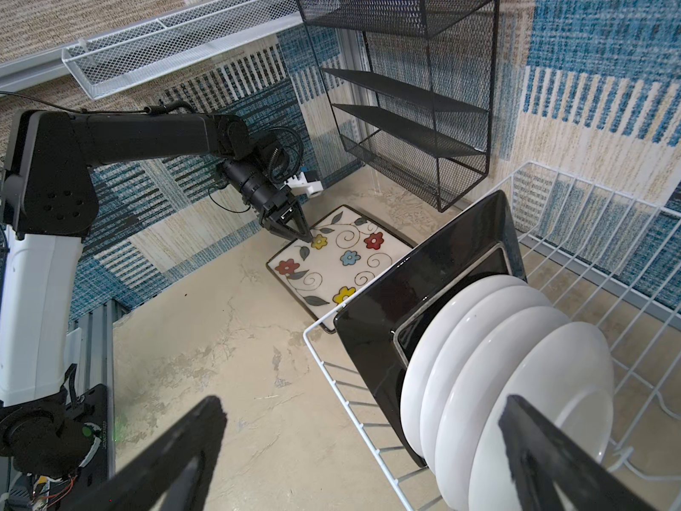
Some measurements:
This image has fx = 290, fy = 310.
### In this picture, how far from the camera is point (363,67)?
Measured from the camera, point (363,67) is 67.6 cm away.

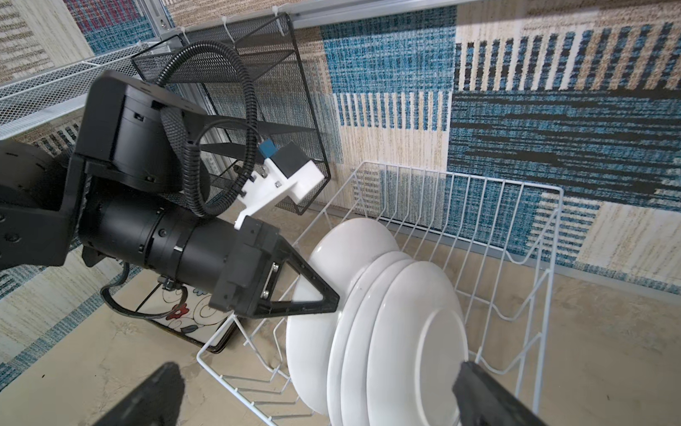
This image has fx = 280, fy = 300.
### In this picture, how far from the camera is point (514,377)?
Measured from the camera, point (514,377) is 37.2 cm away.

